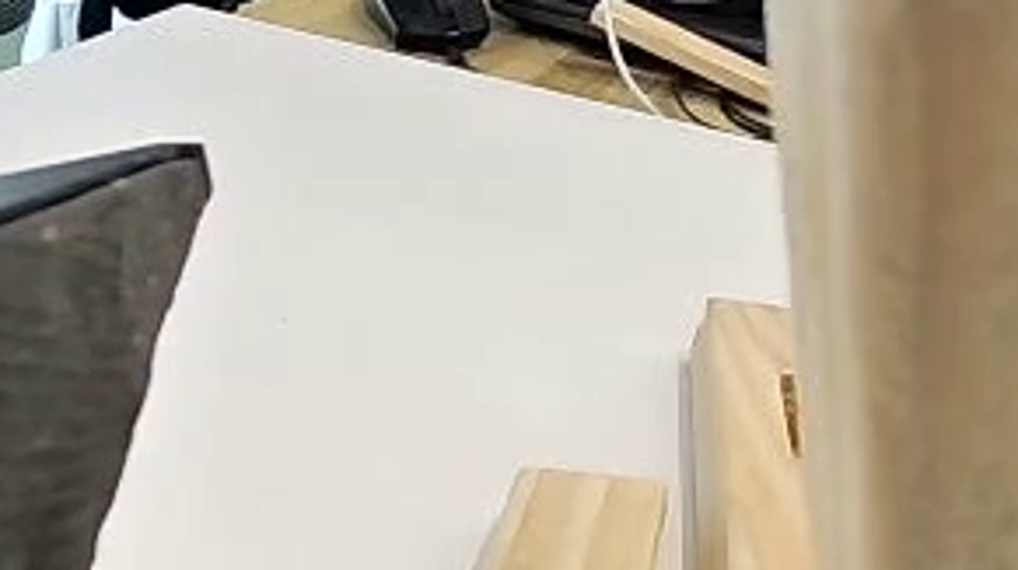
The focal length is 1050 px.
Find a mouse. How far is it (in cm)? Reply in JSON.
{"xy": [425, 1], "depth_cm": 57.9}
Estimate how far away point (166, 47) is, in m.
0.53
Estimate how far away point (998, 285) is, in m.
0.05
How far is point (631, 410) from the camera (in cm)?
31.1
